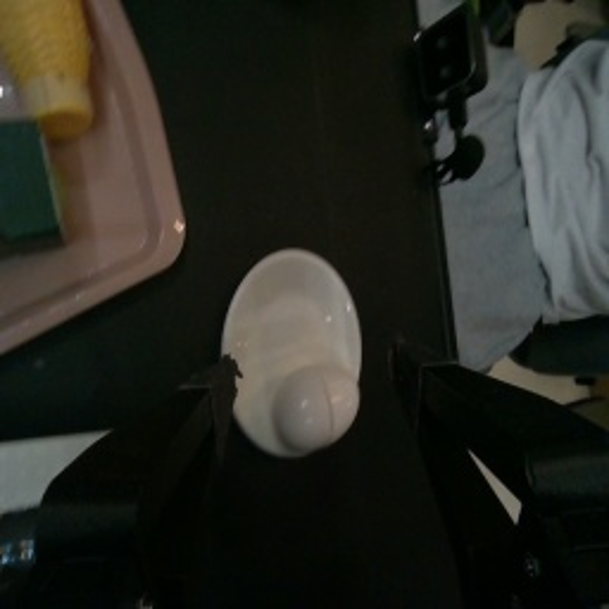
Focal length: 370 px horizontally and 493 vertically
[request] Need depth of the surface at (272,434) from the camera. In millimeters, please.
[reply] 225
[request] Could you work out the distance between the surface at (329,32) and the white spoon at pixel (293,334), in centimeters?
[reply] 16.5
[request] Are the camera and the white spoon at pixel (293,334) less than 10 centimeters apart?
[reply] No.
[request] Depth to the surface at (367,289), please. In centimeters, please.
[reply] 28.0
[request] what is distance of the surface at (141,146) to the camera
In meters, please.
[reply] 0.191
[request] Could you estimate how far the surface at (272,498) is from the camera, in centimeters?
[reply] 24.0
